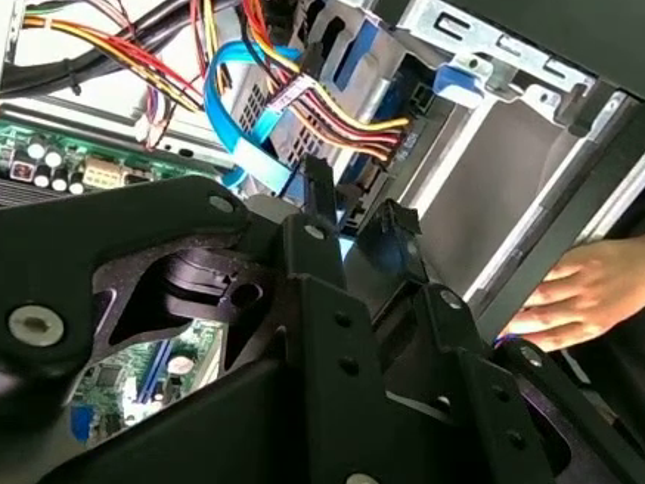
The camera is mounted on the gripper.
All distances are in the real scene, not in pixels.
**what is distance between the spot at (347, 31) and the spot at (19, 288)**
Around 204mm, point to point.

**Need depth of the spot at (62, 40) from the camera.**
About 300mm from the camera.

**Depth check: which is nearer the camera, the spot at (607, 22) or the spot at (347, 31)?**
The spot at (607, 22) is nearer.

